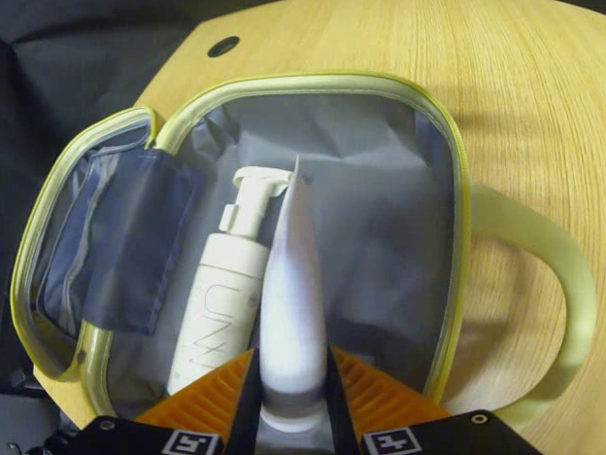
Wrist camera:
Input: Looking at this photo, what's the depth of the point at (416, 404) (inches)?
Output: 3.4 inches, roughly.
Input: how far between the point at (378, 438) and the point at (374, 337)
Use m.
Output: That's roughly 0.120 meters.
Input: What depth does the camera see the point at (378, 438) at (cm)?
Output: I'd say 6.6 centimeters.
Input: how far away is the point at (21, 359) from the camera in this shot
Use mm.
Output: The camera is 482 millimeters from the point at (21, 359).
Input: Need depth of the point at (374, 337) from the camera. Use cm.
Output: Roughly 18.4 centimeters from the viewpoint.
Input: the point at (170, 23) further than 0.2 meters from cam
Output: yes
